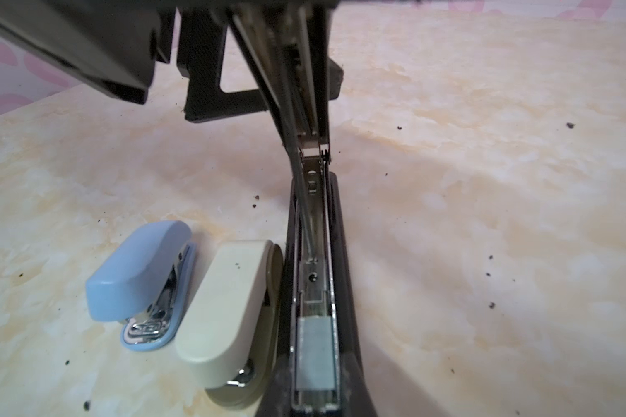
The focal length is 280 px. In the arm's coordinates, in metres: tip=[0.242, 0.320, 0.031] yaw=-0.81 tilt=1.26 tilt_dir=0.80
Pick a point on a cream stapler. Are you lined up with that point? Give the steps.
Cream stapler: pixel (227, 307)
Going straight down, the gripper lands at: (309, 370)
Offset right in the image: about -0.029 m
Offset up in the image: about 0.018 m
Image right, in the arm's axes = (cos(yaw), sin(yaw)) = (cos(-0.81), sin(-0.81)) = (0.689, -0.724)
Image up, in the arm's axes = (-sin(yaw), cos(yaw)) = (0.724, 0.689)
Move = offset right * image right + offset up * image up = -0.029 * (0.689, -0.724) + 0.018 * (0.724, 0.689) = (-0.007, 0.033) m
New position = tip + move = (0.242, 0.320) + (-0.007, 0.033) = (0.235, 0.353) m
Distance to move = sqrt((-0.007)^2 + 0.033^2) = 0.034 m
Lined up (within 0.02 m)? 0.034 >= 0.02, so no
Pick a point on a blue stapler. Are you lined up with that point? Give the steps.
Blue stapler: pixel (141, 277)
Going straight down, the gripper lands at: (309, 370)
Offset right in the image: about -0.072 m
Offset up in the image: about 0.036 m
Image right, in the arm's axes = (cos(yaw), sin(yaw)) = (cos(-0.81), sin(-0.81)) = (0.689, -0.724)
Image up, in the arm's axes = (-sin(yaw), cos(yaw)) = (0.724, 0.689)
Move = offset right * image right + offset up * image up = -0.072 * (0.689, -0.724) + 0.036 * (0.724, 0.689) = (-0.024, 0.077) m
New position = tip + move = (0.242, 0.320) + (-0.024, 0.077) = (0.218, 0.397) m
Distance to move = sqrt((-0.024)^2 + 0.077^2) = 0.081 m
Lined up (within 0.02 m)? 0.081 >= 0.02, so no
